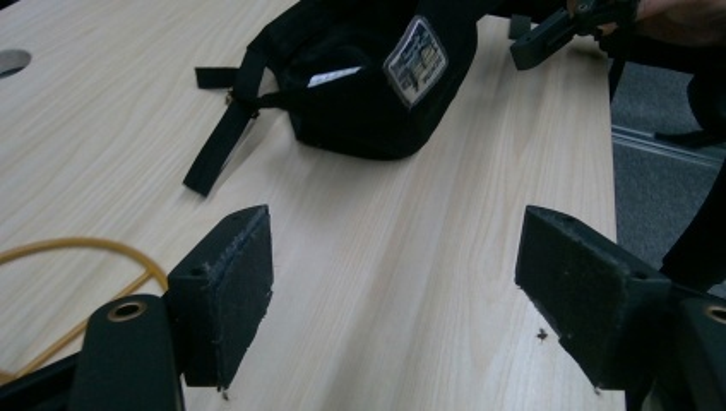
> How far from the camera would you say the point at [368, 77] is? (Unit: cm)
It's 17.6 cm away.
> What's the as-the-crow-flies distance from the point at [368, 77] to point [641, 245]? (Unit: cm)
109.9 cm
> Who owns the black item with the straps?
I can't tell who owns it from what I see.
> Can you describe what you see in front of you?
I see a pale table with a wood-grain surface, with my two dark gripper fingers reaching in from either side. A black fabric item with straps and a patch lies towards the back, and a yellowish-orange cable or tube curves across the left. Beyond the table's right edge there is a grey floor, and part of another dark device is visible at the top right.
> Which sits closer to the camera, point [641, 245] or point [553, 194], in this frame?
Point [553, 194] is closest.
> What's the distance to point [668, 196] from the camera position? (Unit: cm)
That's 107.3 cm.
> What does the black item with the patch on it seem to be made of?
It seems to be made of fabric.
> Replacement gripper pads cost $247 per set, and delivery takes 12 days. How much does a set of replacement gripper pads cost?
A set of replacement gripper pads costs $247.
